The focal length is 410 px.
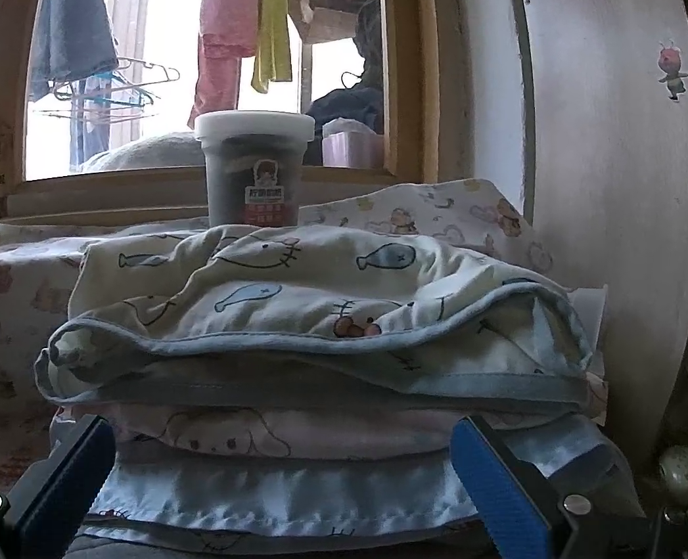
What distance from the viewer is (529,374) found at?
139mm

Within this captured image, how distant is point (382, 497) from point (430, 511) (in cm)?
1.9

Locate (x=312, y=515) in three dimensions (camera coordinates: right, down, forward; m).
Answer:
(-0.009, 0.088, 0.133)

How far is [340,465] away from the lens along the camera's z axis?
0.488 ft

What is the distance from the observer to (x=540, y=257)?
1.114 ft

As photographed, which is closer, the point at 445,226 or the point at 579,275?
the point at 579,275

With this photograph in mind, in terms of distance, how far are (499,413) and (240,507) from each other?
0.109 meters

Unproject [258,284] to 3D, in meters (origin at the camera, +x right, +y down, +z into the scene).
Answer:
(-0.041, 0.002, 0.190)

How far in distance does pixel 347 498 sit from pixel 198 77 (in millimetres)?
868

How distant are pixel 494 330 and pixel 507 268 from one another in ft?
0.084

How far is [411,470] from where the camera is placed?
14.4cm

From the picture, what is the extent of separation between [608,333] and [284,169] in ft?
1.021

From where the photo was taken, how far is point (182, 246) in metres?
0.214

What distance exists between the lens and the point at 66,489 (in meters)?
0.065

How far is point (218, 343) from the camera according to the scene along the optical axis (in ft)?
0.532

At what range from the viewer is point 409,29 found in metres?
0.476

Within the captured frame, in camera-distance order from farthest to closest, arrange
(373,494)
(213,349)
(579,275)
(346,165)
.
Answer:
(346,165), (579,275), (213,349), (373,494)

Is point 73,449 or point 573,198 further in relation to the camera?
point 573,198

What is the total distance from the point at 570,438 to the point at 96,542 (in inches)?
8.08

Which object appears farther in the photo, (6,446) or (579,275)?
(579,275)

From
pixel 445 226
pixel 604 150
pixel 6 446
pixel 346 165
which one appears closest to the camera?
pixel 6 446

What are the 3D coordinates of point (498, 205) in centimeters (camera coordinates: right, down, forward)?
(13.9, -6.6, 33.9)

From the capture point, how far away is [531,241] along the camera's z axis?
338mm
